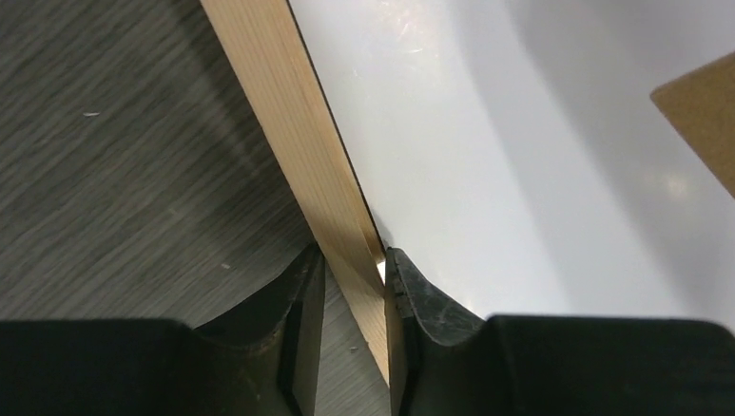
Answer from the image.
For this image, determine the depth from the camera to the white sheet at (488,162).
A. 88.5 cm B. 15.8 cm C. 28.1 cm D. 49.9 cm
B
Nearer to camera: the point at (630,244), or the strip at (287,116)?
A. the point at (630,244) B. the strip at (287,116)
B
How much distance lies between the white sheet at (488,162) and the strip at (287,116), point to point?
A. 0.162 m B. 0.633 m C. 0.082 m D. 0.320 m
C
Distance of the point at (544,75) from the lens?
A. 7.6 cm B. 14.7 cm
B
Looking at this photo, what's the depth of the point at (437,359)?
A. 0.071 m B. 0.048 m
B
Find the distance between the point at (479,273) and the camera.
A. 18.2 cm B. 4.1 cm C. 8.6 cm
A
